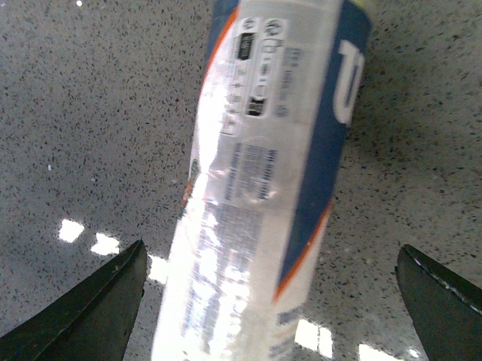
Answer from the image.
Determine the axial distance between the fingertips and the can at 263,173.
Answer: approx. 0.6in
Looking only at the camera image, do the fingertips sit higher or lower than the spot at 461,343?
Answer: higher
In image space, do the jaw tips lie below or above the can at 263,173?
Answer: below
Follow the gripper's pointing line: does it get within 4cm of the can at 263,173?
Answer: yes
